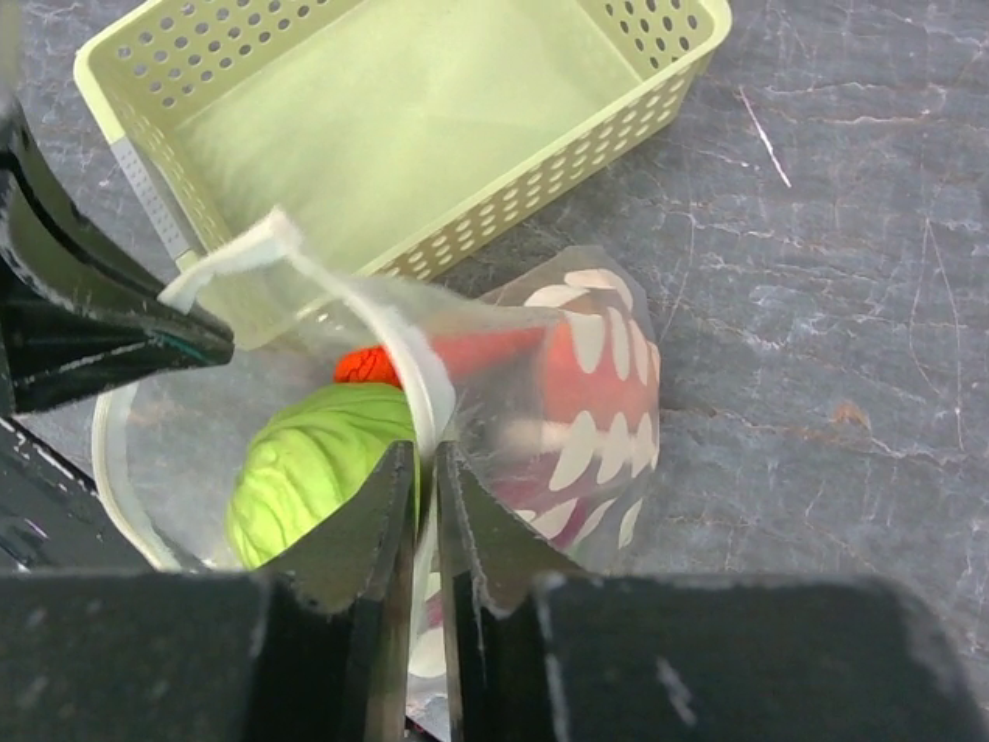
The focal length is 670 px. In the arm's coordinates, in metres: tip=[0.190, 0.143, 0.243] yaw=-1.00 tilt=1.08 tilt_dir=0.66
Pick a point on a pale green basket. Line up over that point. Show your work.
Pale green basket: pixel (647, 109)
Going straight down, the gripper lands at: (492, 483)
Offset right in the picture: about 0.087 m
Offset up in the picture: about 0.191 m
Picture right, in the arm's axes = (cos(yaw), sin(yaw)) = (cos(-1.00), sin(-1.00)) = (0.540, -0.841)
Picture up, in the arm's axes = (-sin(yaw), cos(yaw)) = (0.841, 0.540)
Move = offset right * picture right + offset up * picture up = 0.087 * (0.540, -0.841) + 0.191 * (0.841, 0.540) = (0.208, 0.030) m
Target = tip + move = (0.190, 0.143) + (0.208, 0.030) = (0.398, 0.173) m
Distance to move = sqrt(0.208^2 + 0.030^2) = 0.210 m
Lined up before moving (within 0.02 m)? 0.210 >= 0.02, so no
